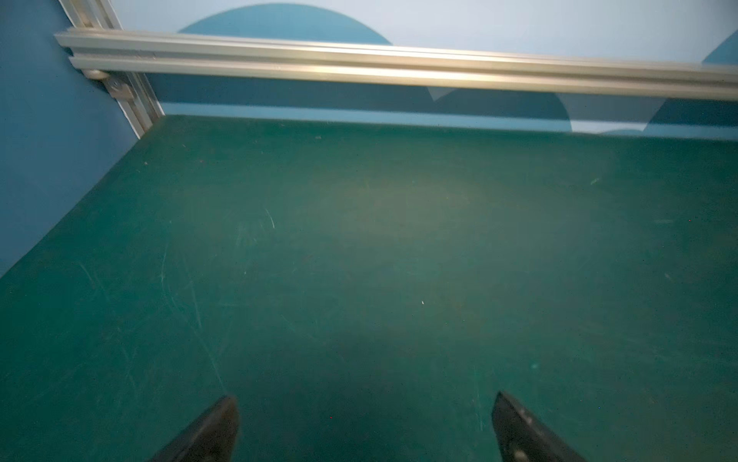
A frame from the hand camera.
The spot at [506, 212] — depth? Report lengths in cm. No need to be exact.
Roughly 25 cm
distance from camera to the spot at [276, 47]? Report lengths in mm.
Roughly 286 mm
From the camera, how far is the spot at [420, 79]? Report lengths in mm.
Roughly 305 mm
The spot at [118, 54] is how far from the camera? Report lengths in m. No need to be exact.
Roughly 0.28 m
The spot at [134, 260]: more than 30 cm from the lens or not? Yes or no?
No
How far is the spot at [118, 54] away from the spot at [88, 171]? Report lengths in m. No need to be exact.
Roughly 0.12 m
